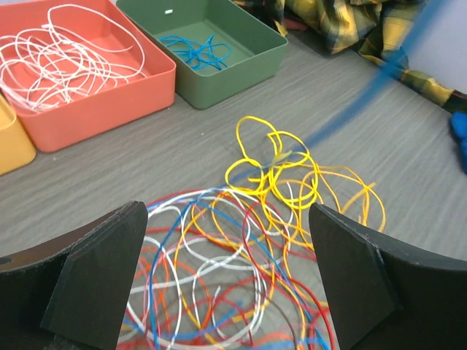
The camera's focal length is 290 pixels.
State whether the yellow bin seen at (17, 149) appears left or right of the gripper.
A: left B: right
Answer: A: left
Would the yellow bin seen at (17, 149) remain out ahead of the end effector after it moves 300 millimetres forward?
A: Yes B: No
Answer: B: No
